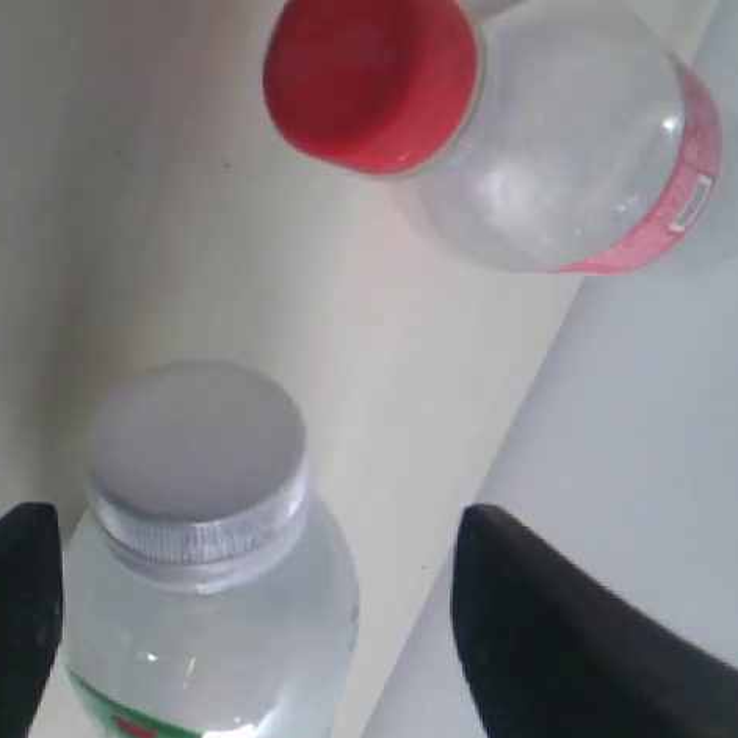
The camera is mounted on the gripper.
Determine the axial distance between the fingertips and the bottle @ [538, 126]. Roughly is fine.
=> 5cm
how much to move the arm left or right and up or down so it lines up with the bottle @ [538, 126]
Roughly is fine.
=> right: 5cm, up: 6cm
